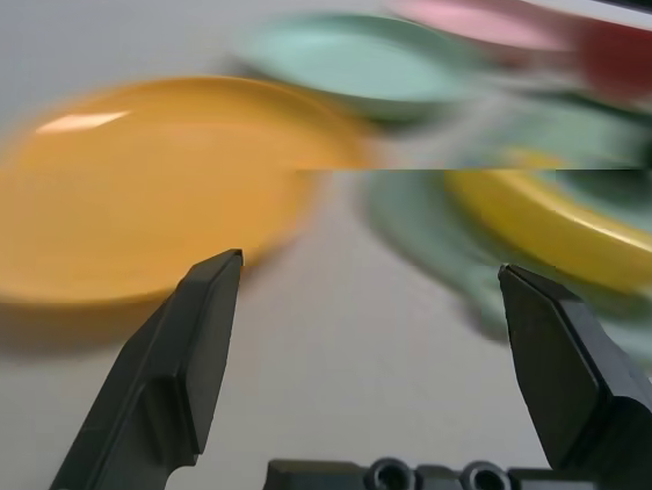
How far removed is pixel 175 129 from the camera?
286mm

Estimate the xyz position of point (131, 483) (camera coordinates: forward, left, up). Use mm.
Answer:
(72, 31, -38)

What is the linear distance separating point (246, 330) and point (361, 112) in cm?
18.6

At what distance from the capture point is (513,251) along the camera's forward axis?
22.9 centimetres

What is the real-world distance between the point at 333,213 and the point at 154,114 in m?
0.138

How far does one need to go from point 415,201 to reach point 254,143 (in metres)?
0.103

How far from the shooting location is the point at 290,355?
0.178 meters

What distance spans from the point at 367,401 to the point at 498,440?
1.83 inches

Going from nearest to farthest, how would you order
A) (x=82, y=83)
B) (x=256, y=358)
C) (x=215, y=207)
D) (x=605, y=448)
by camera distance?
(x=605, y=448) < (x=256, y=358) < (x=215, y=207) < (x=82, y=83)

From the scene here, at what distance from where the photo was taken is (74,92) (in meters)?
0.321

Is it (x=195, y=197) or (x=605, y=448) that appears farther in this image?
(x=195, y=197)

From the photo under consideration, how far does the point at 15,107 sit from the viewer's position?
29.9 cm

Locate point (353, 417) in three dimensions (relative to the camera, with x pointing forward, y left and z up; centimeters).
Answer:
(15.9, -1.0, -6.0)

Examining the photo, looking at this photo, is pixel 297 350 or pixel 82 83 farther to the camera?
pixel 82 83

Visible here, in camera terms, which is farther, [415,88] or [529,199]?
[415,88]

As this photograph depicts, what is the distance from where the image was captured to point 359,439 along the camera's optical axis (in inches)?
6.05

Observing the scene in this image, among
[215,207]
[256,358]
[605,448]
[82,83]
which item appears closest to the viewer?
[605,448]

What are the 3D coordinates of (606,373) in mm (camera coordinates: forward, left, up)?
(80, -50, -23)

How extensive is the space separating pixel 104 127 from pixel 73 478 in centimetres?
26.1

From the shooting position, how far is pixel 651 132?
32.7cm

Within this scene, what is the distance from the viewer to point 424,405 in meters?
0.164

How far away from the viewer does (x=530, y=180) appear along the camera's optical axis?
236 millimetres

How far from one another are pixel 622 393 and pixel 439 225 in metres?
0.170
